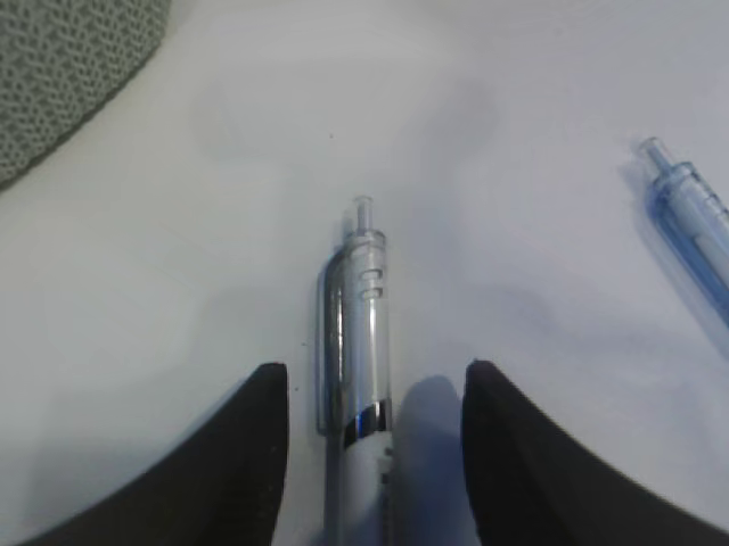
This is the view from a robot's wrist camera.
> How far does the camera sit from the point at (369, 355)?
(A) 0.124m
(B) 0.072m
A
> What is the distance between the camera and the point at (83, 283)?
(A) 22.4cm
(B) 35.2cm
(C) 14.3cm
C
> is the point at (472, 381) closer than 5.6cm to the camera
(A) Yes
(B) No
B
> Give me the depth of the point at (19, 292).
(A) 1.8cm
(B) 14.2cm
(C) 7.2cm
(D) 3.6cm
B
